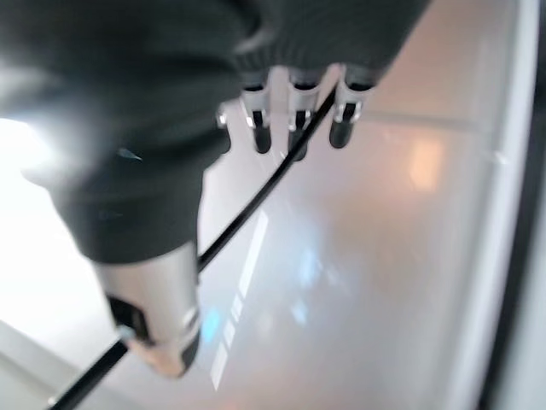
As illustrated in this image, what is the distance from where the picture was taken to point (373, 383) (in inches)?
11.04

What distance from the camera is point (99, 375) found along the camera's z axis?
0.080m

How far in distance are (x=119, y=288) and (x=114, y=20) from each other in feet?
0.193

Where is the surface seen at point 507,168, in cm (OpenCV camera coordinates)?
(26.6, -5.3, 28.9)

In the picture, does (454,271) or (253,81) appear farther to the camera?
(454,271)

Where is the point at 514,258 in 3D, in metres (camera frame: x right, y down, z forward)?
(0.257, 0.041, 0.272)

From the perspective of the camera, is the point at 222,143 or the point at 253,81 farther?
the point at 253,81

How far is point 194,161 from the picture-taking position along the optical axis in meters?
0.060

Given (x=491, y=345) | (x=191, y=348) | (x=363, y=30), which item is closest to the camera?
(x=363, y=30)

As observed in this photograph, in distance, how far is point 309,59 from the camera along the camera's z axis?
2.62 inches

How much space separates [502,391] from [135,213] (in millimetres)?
354

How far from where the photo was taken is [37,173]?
0.052m

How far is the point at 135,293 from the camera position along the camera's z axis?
72 mm

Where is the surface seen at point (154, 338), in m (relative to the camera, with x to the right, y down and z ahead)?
(-0.031, 0.036, 0.080)

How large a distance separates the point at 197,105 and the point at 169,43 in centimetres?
1.1

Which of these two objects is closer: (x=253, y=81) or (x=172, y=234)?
(x=172, y=234)

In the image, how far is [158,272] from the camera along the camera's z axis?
7.1cm

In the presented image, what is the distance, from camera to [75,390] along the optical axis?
77 millimetres

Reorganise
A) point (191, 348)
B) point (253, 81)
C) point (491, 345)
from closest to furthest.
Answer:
point (191, 348)
point (253, 81)
point (491, 345)

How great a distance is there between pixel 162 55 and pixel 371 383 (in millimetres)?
335

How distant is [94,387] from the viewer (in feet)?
0.260

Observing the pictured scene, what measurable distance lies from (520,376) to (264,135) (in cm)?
31.6

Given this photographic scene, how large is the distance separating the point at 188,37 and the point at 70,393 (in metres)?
0.095
